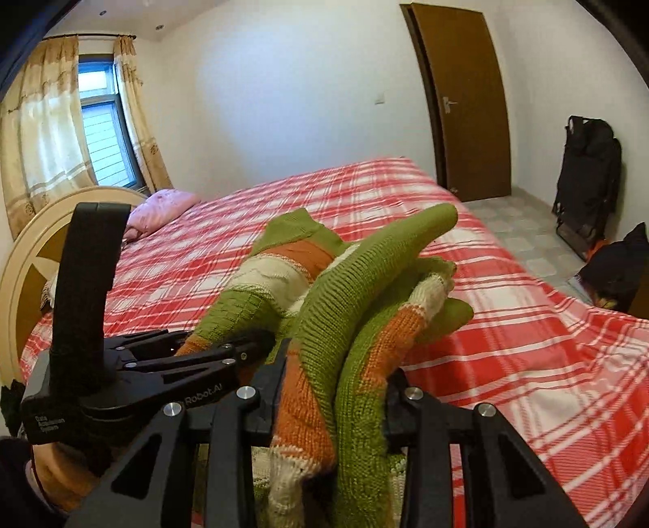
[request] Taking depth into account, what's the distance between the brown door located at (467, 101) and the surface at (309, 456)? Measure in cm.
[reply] 258.6 cm.
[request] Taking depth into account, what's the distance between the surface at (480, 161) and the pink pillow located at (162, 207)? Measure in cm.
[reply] 270.8 cm.
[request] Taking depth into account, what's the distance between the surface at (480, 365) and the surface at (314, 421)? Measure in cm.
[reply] 20.0 cm.
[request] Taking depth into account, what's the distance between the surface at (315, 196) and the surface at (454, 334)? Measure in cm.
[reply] 70.7 cm.
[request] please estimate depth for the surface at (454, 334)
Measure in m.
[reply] 0.233 m.
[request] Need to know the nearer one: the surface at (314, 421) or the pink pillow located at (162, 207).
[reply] The surface at (314, 421).
